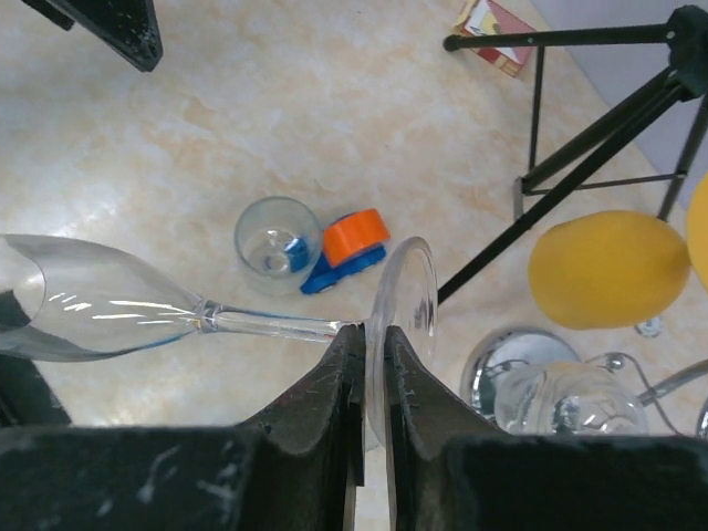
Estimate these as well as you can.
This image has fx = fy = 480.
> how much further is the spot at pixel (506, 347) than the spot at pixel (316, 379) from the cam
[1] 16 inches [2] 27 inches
1
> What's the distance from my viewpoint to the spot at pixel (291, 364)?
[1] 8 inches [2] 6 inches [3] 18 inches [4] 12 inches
3
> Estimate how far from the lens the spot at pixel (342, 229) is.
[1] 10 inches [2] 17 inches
2
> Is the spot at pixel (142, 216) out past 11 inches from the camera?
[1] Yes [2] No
1
